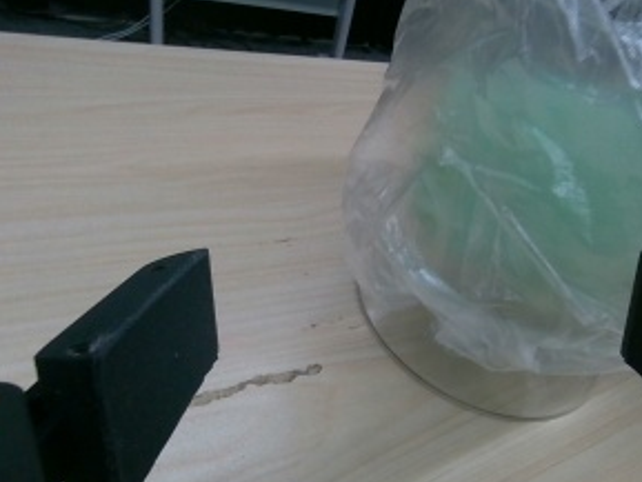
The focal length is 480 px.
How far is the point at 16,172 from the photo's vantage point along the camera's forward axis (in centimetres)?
27.1

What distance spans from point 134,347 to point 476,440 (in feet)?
0.55

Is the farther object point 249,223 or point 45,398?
point 249,223

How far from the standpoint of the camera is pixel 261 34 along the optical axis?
93.95 inches

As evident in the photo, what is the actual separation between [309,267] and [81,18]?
226.9 cm

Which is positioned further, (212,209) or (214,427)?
(212,209)

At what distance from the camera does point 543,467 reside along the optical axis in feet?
0.63

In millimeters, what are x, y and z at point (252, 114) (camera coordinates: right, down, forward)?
(-50, -95, 369)

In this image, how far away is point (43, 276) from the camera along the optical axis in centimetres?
22.3

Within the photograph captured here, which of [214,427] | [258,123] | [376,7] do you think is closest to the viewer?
[214,427]

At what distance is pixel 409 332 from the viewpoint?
228 millimetres

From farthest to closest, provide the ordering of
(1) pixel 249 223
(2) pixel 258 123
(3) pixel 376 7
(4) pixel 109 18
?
(3) pixel 376 7
(4) pixel 109 18
(2) pixel 258 123
(1) pixel 249 223

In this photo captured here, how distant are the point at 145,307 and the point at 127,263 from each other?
175 millimetres

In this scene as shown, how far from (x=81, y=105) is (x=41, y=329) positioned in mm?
184

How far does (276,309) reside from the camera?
0.23 m

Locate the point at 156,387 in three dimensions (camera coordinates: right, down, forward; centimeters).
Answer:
(-2.5, 2.2, 7.7)

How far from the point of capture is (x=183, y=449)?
0.18 meters

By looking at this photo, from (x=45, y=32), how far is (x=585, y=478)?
225.4 centimetres

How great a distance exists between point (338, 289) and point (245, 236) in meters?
0.06

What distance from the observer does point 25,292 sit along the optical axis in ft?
0.71

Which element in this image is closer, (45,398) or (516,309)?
(45,398)

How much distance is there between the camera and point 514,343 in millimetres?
157

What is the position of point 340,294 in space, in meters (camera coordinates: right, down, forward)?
(0.011, 0.027, 0.247)
